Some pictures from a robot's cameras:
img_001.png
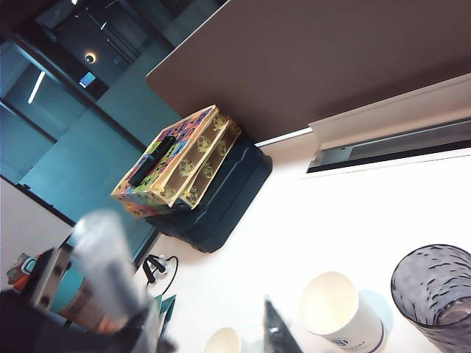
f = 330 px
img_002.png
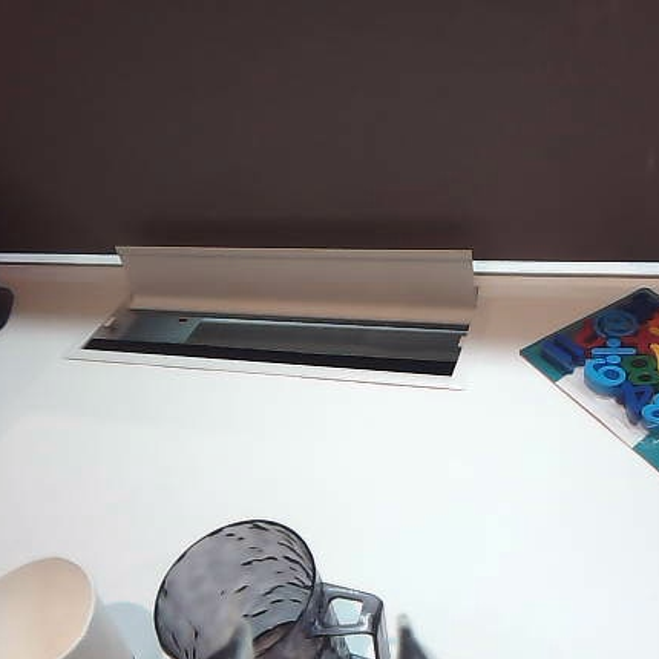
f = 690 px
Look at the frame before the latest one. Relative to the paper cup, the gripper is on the left.
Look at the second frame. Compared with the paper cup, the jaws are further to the right in the image.
